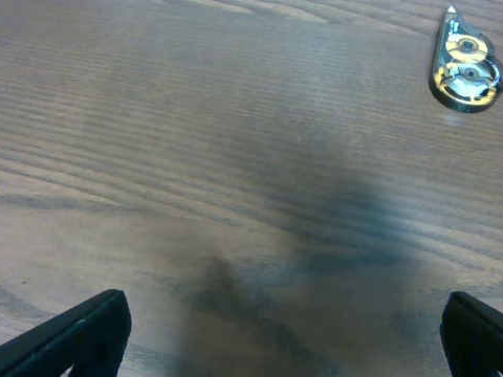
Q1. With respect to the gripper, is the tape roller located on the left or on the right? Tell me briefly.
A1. The tape roller? right.

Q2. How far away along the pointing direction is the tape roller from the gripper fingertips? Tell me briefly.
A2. About 16.5 cm.

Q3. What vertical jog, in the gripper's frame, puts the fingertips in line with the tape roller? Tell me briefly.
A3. Around 4.2 cm up, I think.

